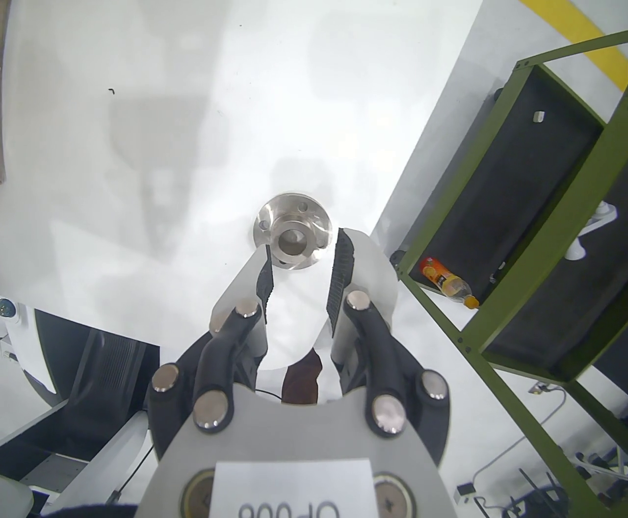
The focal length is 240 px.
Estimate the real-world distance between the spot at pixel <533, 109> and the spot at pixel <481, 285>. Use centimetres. 54cm
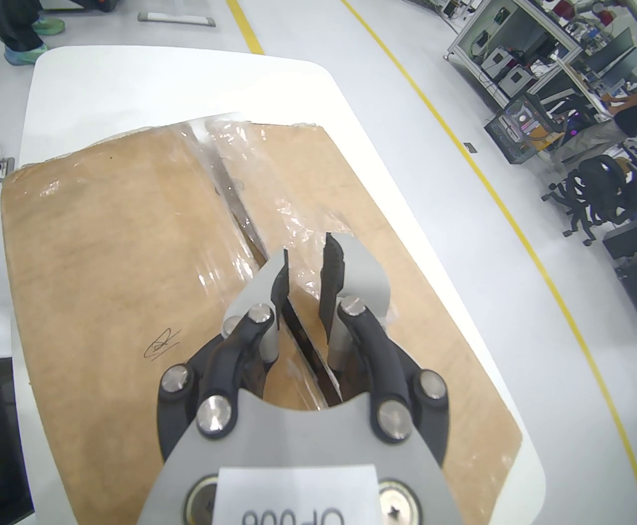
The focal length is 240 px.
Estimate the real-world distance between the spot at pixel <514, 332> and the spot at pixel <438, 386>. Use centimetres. 173cm
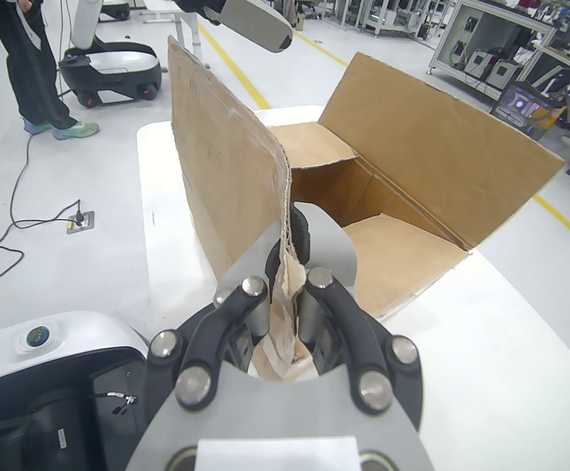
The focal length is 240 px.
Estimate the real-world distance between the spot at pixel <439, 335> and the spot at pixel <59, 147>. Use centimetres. 210cm
